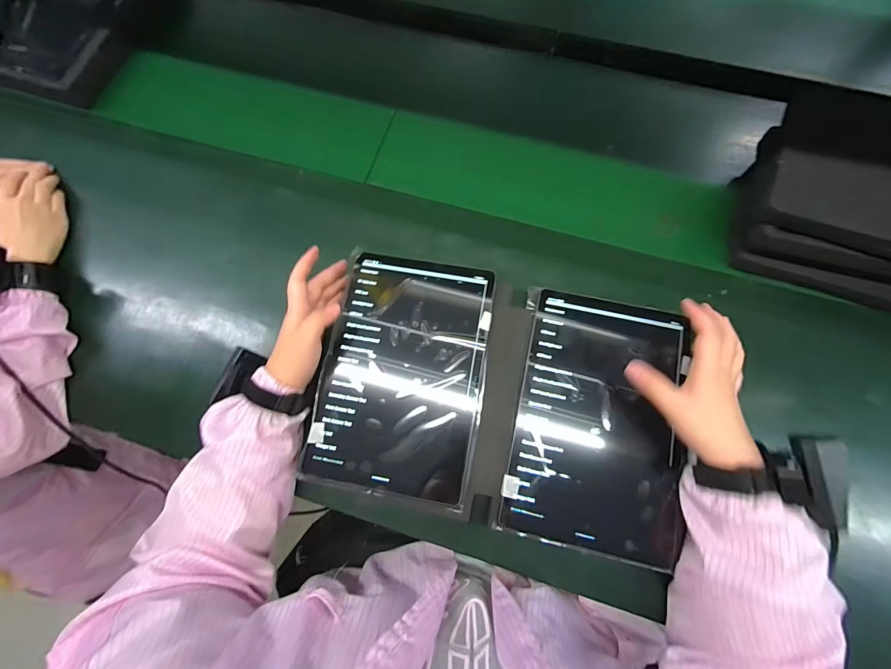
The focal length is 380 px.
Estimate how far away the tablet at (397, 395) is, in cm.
41.0
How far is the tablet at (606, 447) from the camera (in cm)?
39.3
